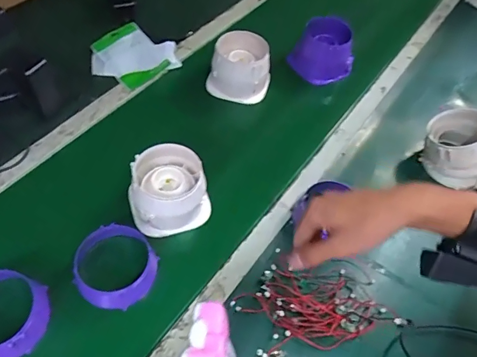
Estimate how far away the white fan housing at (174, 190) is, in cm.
73.0
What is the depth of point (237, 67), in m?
0.889
